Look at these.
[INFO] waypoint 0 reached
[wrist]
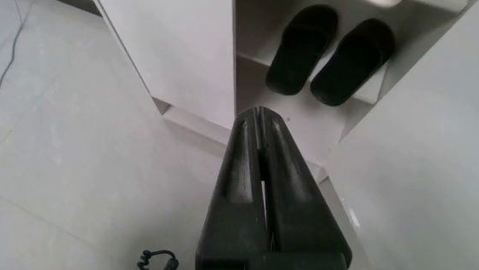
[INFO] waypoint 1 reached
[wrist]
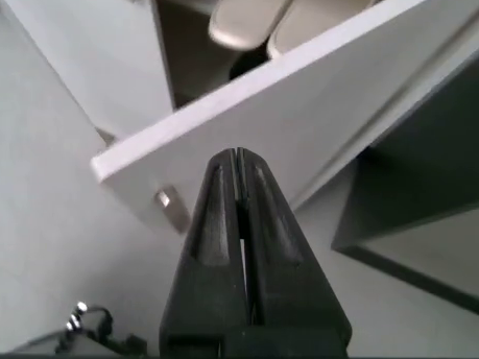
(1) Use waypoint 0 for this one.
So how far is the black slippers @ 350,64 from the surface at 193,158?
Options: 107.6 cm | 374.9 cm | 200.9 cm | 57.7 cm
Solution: 57.7 cm
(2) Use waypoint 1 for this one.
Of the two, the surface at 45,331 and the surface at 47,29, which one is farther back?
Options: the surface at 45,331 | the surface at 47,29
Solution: the surface at 45,331
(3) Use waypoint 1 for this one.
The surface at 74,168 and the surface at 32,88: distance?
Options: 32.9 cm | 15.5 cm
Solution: 32.9 cm
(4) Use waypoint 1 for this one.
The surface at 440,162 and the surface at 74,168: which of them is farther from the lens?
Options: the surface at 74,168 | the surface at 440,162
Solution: the surface at 74,168
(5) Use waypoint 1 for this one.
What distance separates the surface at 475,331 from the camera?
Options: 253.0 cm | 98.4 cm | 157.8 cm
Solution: 98.4 cm
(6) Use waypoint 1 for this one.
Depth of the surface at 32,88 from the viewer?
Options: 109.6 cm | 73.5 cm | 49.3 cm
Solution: 109.6 cm
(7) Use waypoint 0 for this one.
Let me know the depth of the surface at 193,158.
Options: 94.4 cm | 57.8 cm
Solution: 94.4 cm
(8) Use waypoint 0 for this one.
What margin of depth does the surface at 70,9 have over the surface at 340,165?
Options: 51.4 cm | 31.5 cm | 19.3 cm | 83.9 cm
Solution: 51.4 cm
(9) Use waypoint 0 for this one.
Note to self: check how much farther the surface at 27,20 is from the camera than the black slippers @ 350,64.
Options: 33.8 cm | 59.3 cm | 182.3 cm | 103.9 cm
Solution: 59.3 cm
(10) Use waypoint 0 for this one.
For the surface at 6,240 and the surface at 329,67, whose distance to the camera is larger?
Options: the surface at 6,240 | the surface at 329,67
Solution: the surface at 6,240
